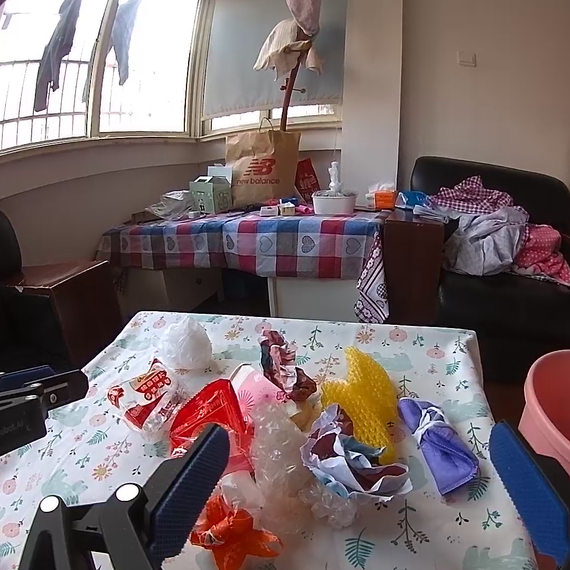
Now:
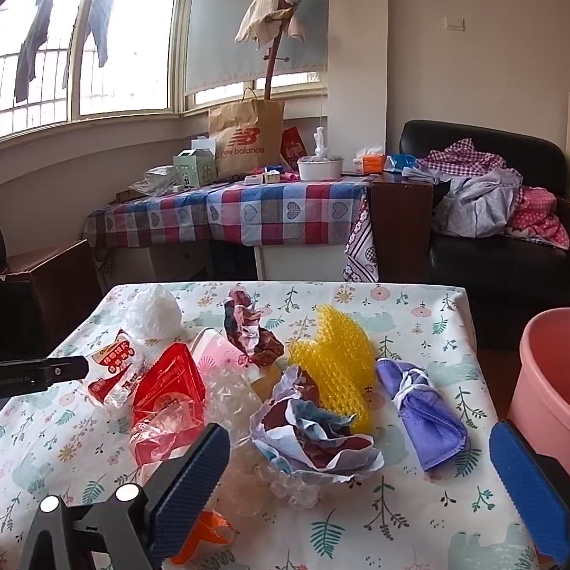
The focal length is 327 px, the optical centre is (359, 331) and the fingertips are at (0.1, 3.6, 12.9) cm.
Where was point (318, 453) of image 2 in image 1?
[360, 479]
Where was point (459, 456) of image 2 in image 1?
[471, 483]
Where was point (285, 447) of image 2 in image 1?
[338, 474]
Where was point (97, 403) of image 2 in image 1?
[135, 427]
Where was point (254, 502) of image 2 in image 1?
[295, 521]
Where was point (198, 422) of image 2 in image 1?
[242, 450]
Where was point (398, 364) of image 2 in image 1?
[417, 403]
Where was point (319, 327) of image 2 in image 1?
[349, 368]
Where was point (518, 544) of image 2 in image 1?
[522, 556]
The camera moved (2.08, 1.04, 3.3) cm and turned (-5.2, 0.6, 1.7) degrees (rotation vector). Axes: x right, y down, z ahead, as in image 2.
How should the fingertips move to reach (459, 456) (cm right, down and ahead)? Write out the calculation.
Match in image 1: (471, 483)
Lens distortion: too large to triangulate
Depth by eye ≈ 20.5 cm
Right of the camera ≈ 6.9 cm
Down from the camera ≈ 8.6 cm
Offset = (right, down, depth) − fingertips = (6.9, 8.6, 20.5) − (0.1, 3.6, 12.9) = (6.8, 5.0, 7.6) cm
Between the fingers? no
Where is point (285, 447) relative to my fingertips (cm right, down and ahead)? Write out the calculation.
Match in image 1: (338, 474)
Lens distortion: small
Corrected for the turn = (338, 474) rotated by (5.2, -0.6, -1.7) degrees = (339, 441)
Shift in x = 339 − 285 = 54 px
Pixels from centre = 339 − 359 = -20 px
Depth = (focal length × move right − pixels from centre × move ahead) / shift = (327 × 2.08 − (-20) × 3.3) / 54 = (680.16 − (-66)) / 54 = 746.16 / 54 = 13.8 cm
Right of the camera ≈ -3.4 cm
Down from the camera ≈ 5.2 cm
Offset = (right, down, depth) − fingertips = (-3.4, 5.2, 13.8) − (0.1, 3.6, 12.9) = (-3.5, 1.6, 0.9) cm
Between the fingers? maybe
